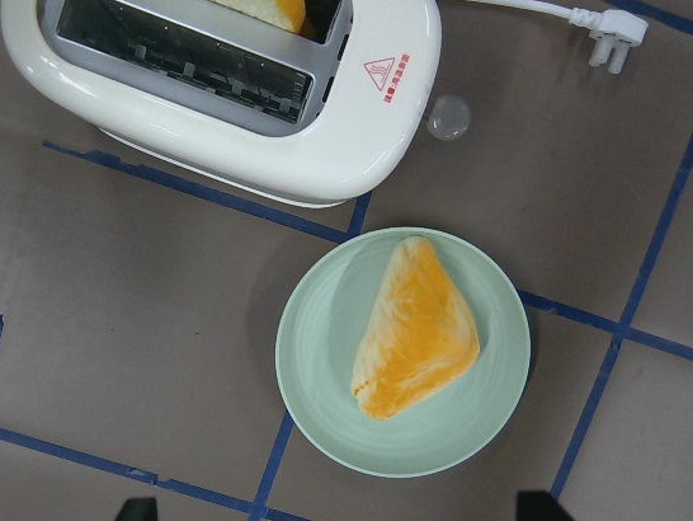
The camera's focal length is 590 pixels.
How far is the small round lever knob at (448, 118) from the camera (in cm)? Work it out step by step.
True span ≈ 2.3 cm
Edge pixels: (428, 118), (470, 118)
Apparent span = 470 − 428 = 42 px
Depth = focal length × true span / apparent span = 590 × 2.3 / 42 = 32.3 cm
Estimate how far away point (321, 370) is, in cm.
47.2
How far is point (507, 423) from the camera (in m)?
0.49
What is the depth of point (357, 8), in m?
0.29
